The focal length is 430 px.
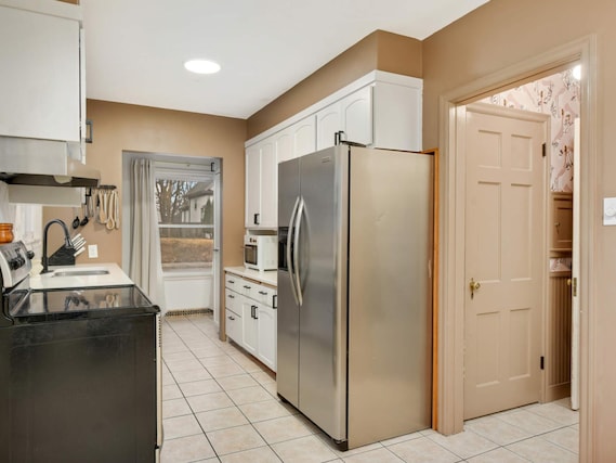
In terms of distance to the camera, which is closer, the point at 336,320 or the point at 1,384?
the point at 1,384

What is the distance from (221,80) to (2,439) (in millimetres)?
2918

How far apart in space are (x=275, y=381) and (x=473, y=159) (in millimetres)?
2341

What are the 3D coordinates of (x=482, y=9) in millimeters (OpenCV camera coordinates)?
(963, -1229, 2417)

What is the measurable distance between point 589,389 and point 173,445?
7.14ft

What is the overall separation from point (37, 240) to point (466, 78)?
11.6 ft

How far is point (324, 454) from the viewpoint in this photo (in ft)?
8.04

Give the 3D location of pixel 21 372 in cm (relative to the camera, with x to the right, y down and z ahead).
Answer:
(-114, 56, 167)

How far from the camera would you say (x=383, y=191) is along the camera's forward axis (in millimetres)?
2570

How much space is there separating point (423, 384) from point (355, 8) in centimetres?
230

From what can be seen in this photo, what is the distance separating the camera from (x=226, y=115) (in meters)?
4.73

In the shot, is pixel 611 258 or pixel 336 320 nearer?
pixel 611 258

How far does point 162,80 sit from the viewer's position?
3.62m

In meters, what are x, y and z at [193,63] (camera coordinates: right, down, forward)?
(-0.87, -1.28, 3.25)

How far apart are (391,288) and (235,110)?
2.81 metres

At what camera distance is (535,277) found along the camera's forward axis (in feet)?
10.4

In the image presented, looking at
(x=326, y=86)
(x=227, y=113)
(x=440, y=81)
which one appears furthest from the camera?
(x=227, y=113)

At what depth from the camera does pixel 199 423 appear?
2826 millimetres

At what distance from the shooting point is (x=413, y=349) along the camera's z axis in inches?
106

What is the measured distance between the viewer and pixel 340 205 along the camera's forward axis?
2.44 m

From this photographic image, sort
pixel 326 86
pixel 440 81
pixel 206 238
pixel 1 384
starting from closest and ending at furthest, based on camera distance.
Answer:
pixel 1 384, pixel 440 81, pixel 326 86, pixel 206 238

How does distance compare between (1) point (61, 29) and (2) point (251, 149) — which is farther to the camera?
(2) point (251, 149)

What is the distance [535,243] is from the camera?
317 cm
